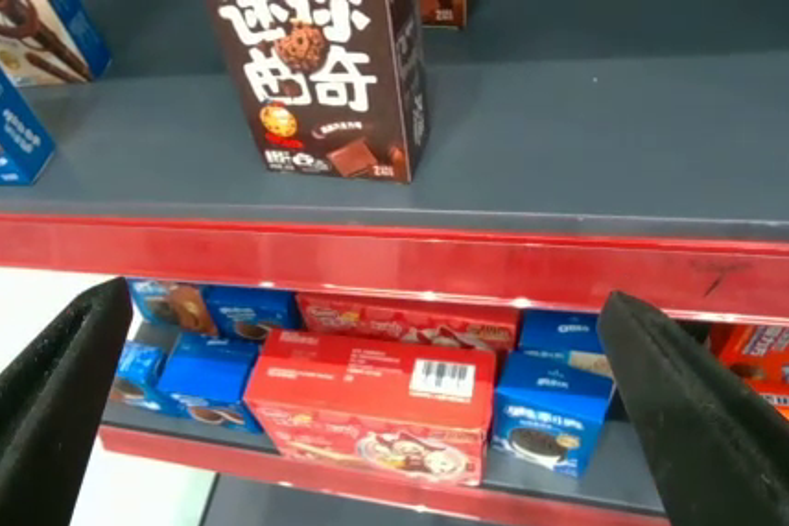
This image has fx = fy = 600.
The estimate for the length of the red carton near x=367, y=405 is 23.9 cm.
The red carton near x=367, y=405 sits 57.6 cm from the camera.
